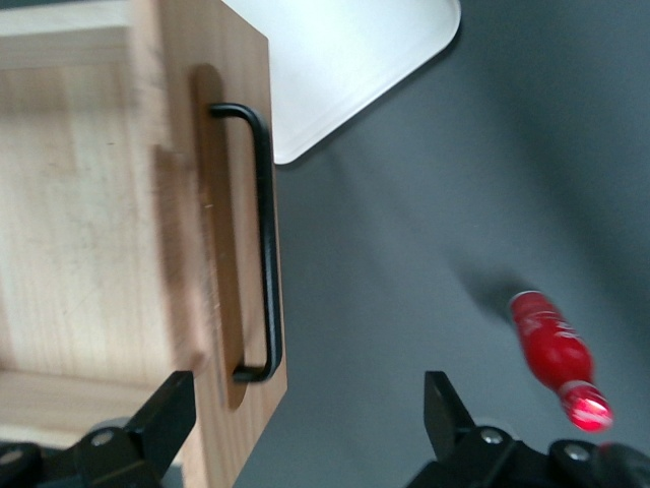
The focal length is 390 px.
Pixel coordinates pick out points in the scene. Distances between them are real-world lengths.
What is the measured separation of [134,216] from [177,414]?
0.216 m

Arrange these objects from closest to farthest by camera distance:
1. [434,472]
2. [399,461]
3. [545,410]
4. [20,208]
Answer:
[434,472] → [20,208] → [545,410] → [399,461]

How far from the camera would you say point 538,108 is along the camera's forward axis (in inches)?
15.64

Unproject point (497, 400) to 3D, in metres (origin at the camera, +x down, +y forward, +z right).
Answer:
(0.191, 0.477, 0.205)

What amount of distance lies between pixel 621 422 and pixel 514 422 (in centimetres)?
11.3

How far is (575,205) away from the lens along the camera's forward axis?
1.341 feet

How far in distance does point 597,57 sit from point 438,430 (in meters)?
0.417

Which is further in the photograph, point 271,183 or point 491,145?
point 491,145

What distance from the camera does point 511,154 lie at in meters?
0.413

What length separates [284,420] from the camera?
562 millimetres

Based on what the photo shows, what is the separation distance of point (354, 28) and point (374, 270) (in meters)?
0.274

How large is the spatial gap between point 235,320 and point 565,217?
362 mm

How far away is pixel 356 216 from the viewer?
469 mm

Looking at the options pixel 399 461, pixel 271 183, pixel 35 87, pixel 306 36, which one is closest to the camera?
pixel 271 183

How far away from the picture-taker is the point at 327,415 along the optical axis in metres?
0.542

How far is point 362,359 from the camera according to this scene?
50.9 cm

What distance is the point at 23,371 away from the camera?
1.212 ft

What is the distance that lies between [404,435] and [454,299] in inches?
8.02

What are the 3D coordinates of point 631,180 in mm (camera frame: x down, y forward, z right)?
(-65, 391, 304)

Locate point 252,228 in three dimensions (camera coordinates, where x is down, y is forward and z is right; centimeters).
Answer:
(-1.1, 25.8, -5.1)

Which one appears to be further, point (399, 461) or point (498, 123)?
point (399, 461)

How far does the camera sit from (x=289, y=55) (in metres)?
0.445

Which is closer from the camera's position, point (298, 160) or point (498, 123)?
point (498, 123)
